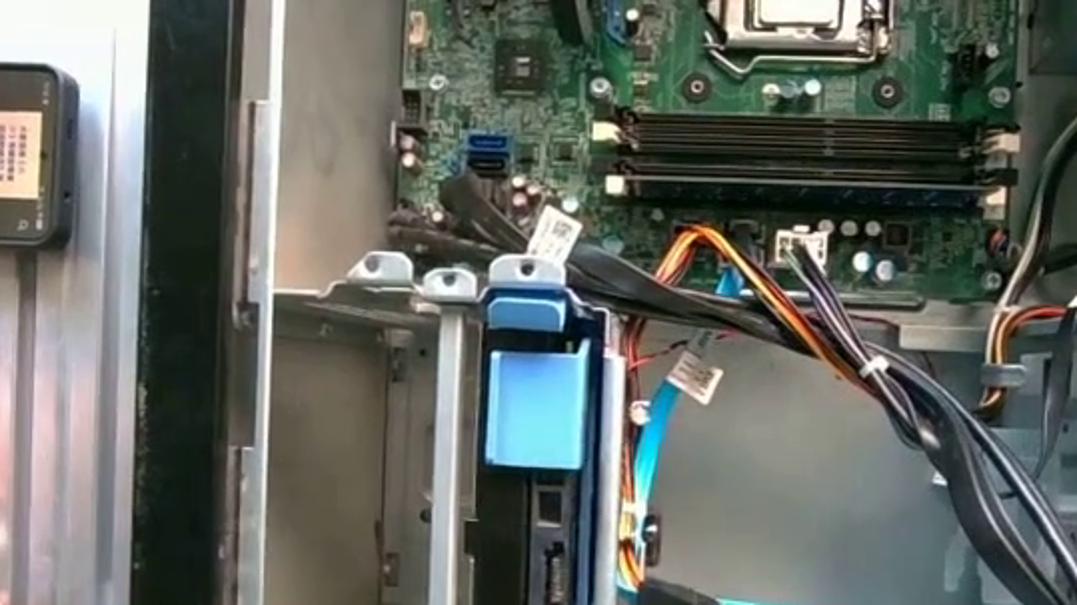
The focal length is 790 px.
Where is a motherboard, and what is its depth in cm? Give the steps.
Pixel: (774, 70)
Opposite edges: (405, 92), (1014, 105)
Size in the image = sqrt((1014 - 405)^2 + (105 - 92)^2) = 609 px
Real size: about 24.0 cm
Depth = focal length * real size / size in the image = 790 * 24.0 / 609 = 31.1 cm
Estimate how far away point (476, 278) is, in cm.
18.0
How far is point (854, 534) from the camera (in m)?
0.334
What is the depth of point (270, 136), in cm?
17.3
